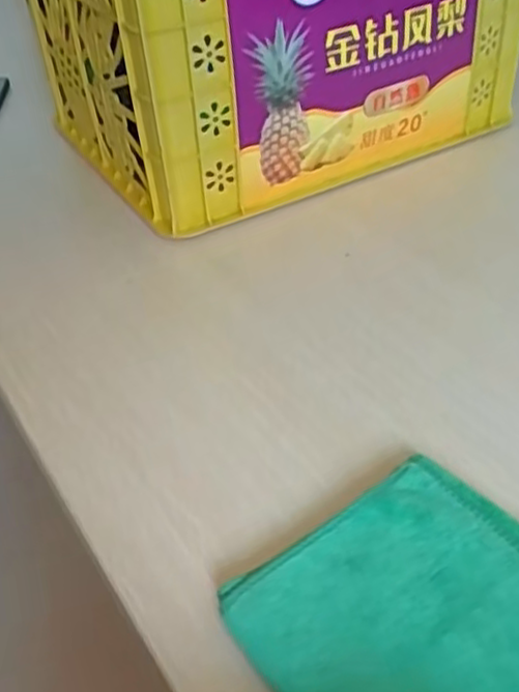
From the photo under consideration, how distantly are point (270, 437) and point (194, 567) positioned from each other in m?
0.101

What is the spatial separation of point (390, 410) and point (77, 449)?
0.213 m

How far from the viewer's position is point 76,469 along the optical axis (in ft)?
1.645

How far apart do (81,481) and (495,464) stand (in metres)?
0.262

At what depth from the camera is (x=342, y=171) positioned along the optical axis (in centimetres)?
77.9

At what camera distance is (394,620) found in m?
0.381

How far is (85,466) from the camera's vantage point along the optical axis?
503 mm

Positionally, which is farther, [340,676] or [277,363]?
[277,363]

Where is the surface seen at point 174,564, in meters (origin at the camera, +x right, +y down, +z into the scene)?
(-0.048, 0.121, 0.430)

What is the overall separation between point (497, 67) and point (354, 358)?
501mm

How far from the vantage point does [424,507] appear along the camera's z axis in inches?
16.93

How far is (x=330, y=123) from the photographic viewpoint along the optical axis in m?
0.731

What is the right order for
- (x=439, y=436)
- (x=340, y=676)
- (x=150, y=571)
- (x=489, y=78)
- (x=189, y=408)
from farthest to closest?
(x=489, y=78) → (x=189, y=408) → (x=439, y=436) → (x=150, y=571) → (x=340, y=676)

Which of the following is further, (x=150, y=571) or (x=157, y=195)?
(x=157, y=195)

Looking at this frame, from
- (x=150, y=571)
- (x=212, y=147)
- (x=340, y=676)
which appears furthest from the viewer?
(x=212, y=147)

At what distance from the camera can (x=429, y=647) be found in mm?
371

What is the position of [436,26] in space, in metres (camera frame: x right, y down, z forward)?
(0.185, -0.333, 0.744)

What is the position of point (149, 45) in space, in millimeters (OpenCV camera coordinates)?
(-92, -251, 600)

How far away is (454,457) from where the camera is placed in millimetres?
468

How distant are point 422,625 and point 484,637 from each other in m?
0.029

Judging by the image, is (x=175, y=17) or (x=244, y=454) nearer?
(x=244, y=454)

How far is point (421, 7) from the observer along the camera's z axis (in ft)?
2.362

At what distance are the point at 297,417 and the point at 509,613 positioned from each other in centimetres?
17.7
